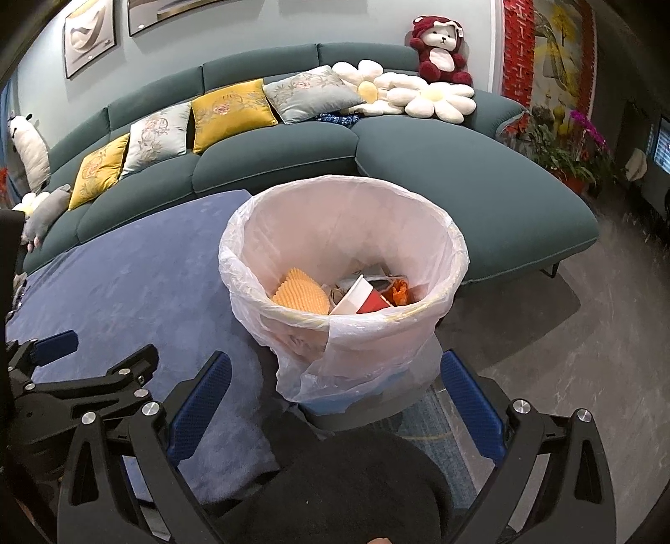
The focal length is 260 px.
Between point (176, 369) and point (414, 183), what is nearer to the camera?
point (176, 369)

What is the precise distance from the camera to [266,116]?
41.35 inches

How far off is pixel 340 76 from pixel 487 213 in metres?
1.210

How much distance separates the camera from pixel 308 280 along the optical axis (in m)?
0.361

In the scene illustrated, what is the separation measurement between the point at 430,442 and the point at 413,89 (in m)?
1.631

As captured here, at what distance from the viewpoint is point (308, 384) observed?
0.742 feet

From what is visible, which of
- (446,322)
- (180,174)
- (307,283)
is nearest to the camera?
(307,283)

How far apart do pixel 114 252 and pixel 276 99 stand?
1.080 meters

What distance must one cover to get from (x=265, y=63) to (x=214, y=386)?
5.552ft

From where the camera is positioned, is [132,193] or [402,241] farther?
[132,193]

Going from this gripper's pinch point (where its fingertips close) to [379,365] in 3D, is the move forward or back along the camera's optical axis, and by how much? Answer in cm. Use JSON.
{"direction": "forward", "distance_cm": 10.3}

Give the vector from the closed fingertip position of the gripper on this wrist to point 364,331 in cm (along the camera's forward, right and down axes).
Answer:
(4.6, 1.8, -0.2)

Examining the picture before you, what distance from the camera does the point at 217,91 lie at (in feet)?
3.353

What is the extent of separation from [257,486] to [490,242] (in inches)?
22.82

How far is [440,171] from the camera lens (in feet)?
2.140

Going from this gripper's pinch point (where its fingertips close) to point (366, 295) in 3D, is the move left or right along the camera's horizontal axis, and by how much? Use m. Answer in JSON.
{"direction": "right", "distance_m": 0.031}

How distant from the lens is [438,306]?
0.190 m

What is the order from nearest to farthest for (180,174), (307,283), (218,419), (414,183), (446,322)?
(218,419) < (307,283) < (414,183) < (446,322) < (180,174)

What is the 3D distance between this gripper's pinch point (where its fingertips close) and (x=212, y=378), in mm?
64

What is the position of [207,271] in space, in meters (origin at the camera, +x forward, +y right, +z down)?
(0.356, -0.194, -0.013)

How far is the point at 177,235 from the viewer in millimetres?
437

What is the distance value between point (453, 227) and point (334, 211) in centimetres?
17.7

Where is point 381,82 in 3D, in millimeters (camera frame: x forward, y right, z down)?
(1180, 261, -1159)

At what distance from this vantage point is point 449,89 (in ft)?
3.608

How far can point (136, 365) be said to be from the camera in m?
0.114

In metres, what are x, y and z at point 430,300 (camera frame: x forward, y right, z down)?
(0.190, 0.072, 0.015)

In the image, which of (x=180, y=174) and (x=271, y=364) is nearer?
(x=271, y=364)
